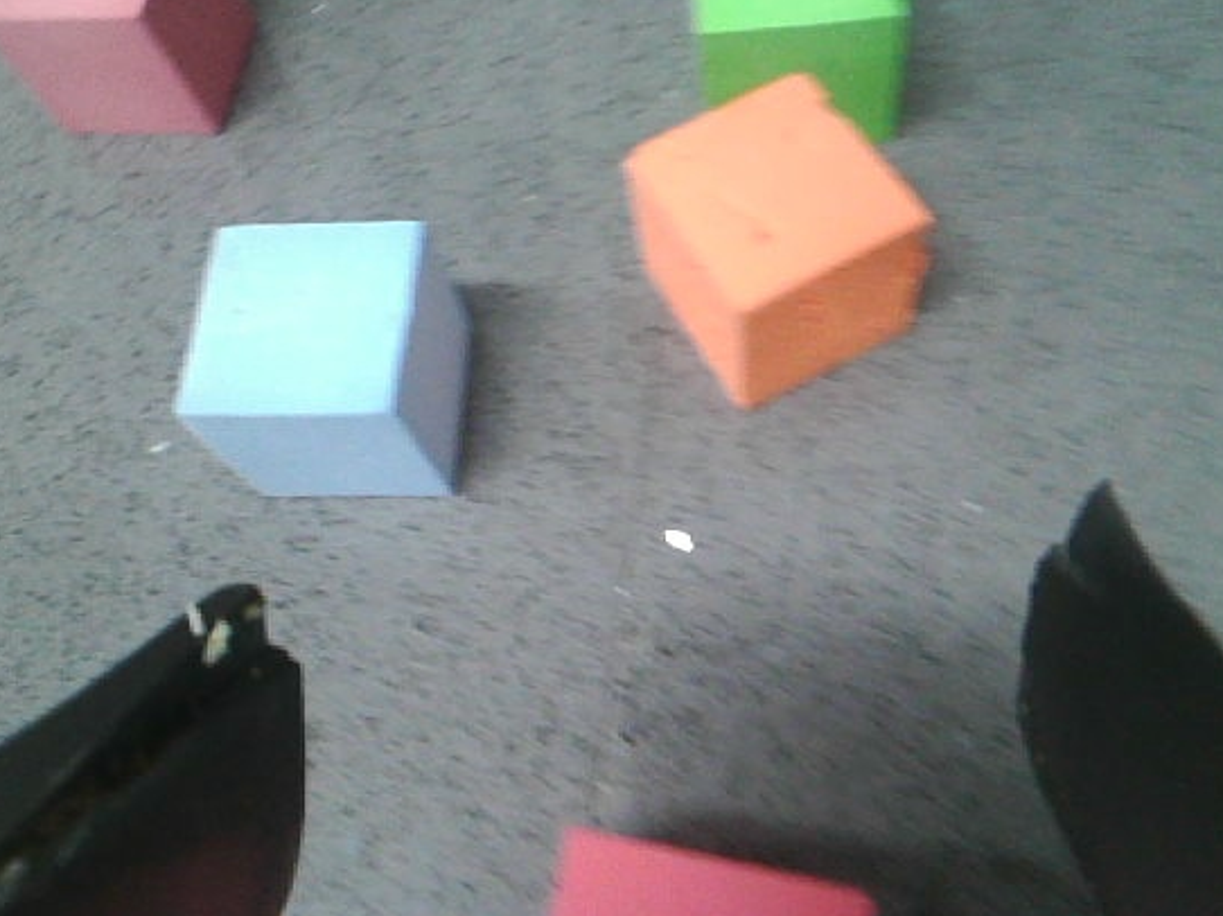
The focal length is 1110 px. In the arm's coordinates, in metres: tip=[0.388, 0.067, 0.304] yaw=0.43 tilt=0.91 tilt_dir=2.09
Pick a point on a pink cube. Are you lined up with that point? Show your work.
Pink cube: at (614, 876)
Going straight down, the gripper lands at: (754, 875)
Gap right in the picture ≈ -0.025 m
Gap up in the picture ≈ -0.006 m
Picture right, in the arm's axes = (cos(yaw), sin(yaw)) = (cos(0.43), sin(0.43)) = (0.909, 0.417)
Picture up, in the arm's axes = (-sin(yaw), cos(yaw)) = (-0.417, 0.909)
Move = gap right · picture right + gap up · picture up = -0.025 · (0.909, 0.417) + (-0.006) · (-0.417, 0.909) = (-0.020, -0.016) m
Goal = tip + move = (0.388, 0.067) + (-0.020, -0.016) = (0.368, 0.051) m
Distance to move = √((-0.020)² + (-0.016)²) = 0.026 m
Lined up (within 0.02 m)? 0.026 ≥ 0.02, so no
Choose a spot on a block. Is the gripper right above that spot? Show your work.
Block: at (323, 380)
Going straight down, the gripper lands at: (754, 875)
Gap right in the picture ≈ -0.102 m
Gap up in the picture ≈ 0.115 m
Picture right, in the arm's axes = (cos(yaw), sin(yaw)) = (cos(0.43), sin(0.43)) = (0.909, 0.417)
Picture up, in the arm's axes = (-sin(yaw), cos(yaw)) = (-0.417, 0.909)
Move = gap right · picture right + gap up · picture up = -0.102 · (0.909, 0.417) + 0.115 · (-0.417, 0.909) = (-0.141, 0.062) m
Goal = tip + move = (0.388, 0.067) + (-0.141, 0.062) = (0.247, 0.129) m
Distance to move = √((-0.141)² + 0.062²) = 0.154 m
Lined up (within 0.02 m)? 0.154 ≥ 0.02, so no
